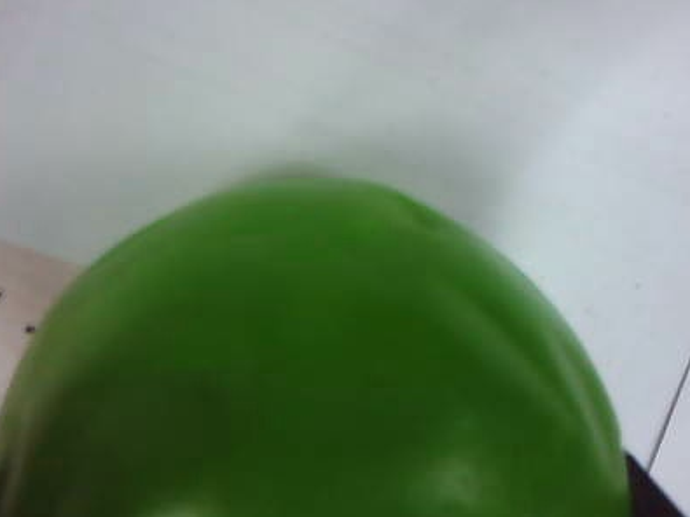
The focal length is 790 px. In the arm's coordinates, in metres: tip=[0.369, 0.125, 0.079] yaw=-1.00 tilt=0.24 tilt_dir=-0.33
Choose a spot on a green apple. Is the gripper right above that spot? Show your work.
Green apple: pixel (303, 400)
Spot straight below the gripper: (285, 281)
Gap right in the image ≈ -0.002 m
Gap up in the image ≈ 0.021 m (measured in the arm's xy plane; from this camera angle, the point appears below the landing spot)
Image right, in the arm's axes = (cos(yaw), sin(yaw)) = (cos(-1.00), sin(-1.00)) = (0.540, -0.841)
Image up, in the arm's axes = (-sin(yaw), cos(yaw)) = (0.841, 0.540)
Move = gap right × image right + gap up × image up = -0.002 × (0.540, -0.841) + 0.021 × (0.841, 0.540) = (0.017, 0.013) m
Target = tip + move = (0.369, 0.125) + (0.017, 0.013) = (0.386, 0.138) m
Length of the move = √(0.017² + 0.013²) = 0.021 m
Lined up (within 0.02 m)? 0.021 ≥ 0.02, so no
